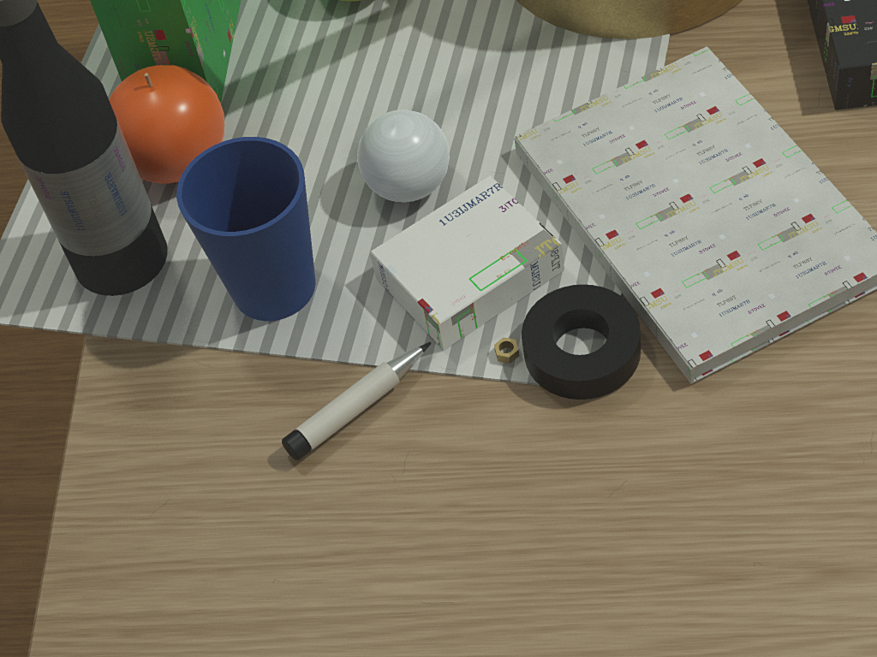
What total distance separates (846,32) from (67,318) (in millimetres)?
512

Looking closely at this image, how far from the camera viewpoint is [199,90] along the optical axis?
104.0cm

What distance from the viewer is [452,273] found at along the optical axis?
0.972 metres

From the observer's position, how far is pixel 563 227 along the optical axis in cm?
101.7

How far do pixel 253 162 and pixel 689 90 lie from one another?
282mm

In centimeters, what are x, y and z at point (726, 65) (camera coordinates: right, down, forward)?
(18.7, -17.1, 108.1)

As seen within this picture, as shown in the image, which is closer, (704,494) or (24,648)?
(704,494)

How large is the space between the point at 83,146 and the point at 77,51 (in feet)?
4.848

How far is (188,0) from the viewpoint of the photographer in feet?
3.414

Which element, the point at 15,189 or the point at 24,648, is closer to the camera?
the point at 24,648

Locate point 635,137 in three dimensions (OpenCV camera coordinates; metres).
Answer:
(0.122, -0.118, 1.031)

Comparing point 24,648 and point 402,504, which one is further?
point 24,648

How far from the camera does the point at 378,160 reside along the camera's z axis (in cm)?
100.4

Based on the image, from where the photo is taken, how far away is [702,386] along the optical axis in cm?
94.0

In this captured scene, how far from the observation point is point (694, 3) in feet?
3.558

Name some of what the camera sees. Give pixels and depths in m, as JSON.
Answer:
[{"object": "book", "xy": [703, 212], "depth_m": 0.990}, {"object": "box", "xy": [468, 261], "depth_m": 0.976}]

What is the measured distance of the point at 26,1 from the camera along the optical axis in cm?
86.1

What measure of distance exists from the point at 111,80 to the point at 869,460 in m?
0.568
